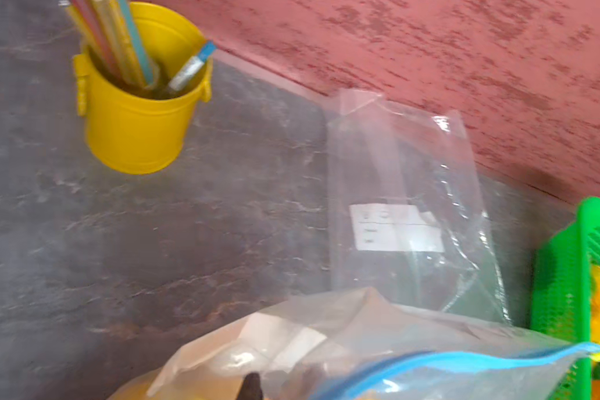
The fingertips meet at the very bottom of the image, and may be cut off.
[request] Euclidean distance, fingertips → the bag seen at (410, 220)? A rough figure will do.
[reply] The gap is 43 centimetres.
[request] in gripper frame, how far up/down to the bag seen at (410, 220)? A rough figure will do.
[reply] It's 19 centimetres down.
